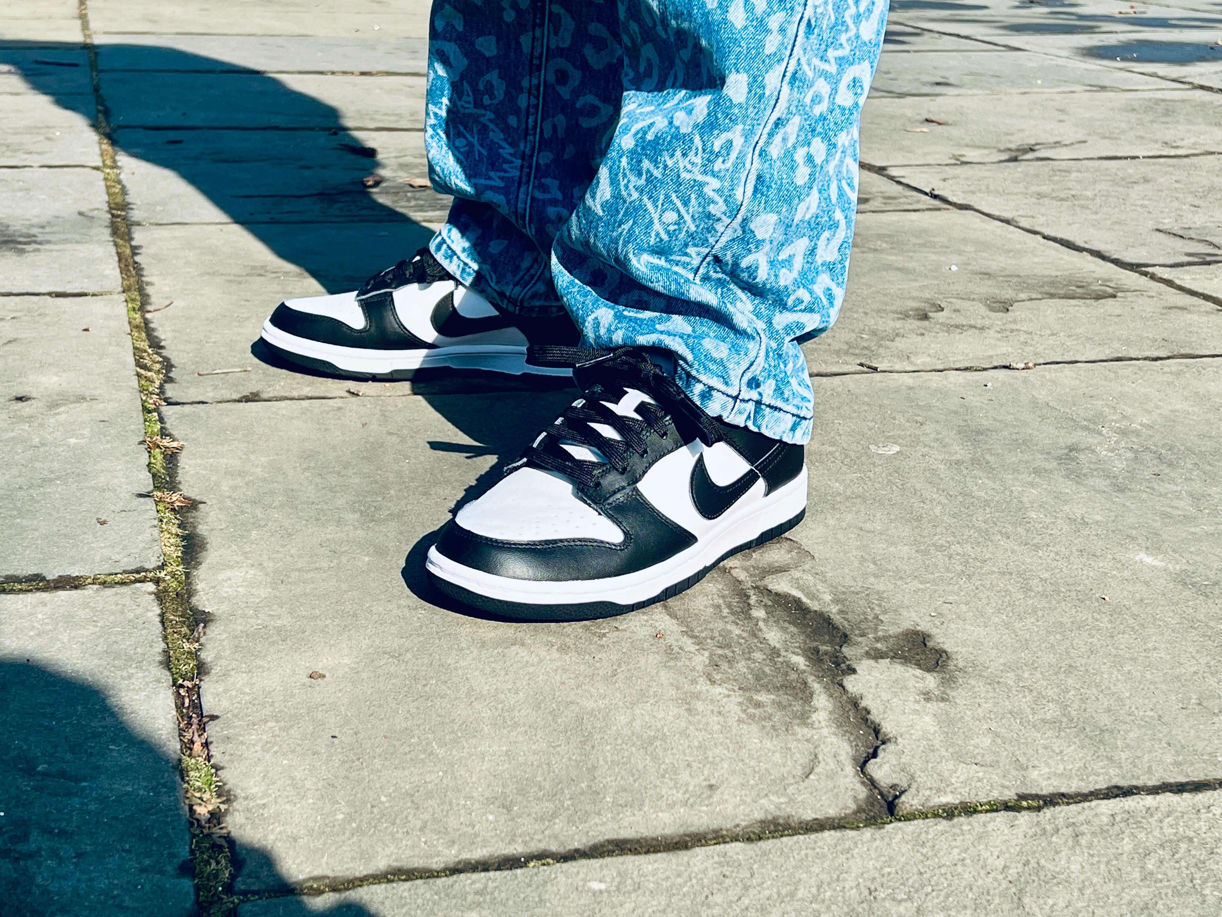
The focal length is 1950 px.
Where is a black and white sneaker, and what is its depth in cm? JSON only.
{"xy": [616, 502], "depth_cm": 127.7}
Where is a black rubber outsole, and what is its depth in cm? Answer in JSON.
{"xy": [594, 605], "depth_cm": 123.4}
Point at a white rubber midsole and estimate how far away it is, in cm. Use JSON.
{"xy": [638, 581], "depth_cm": 125.0}
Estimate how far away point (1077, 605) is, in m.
1.259
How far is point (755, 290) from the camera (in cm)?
129.4
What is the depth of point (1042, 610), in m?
1.252
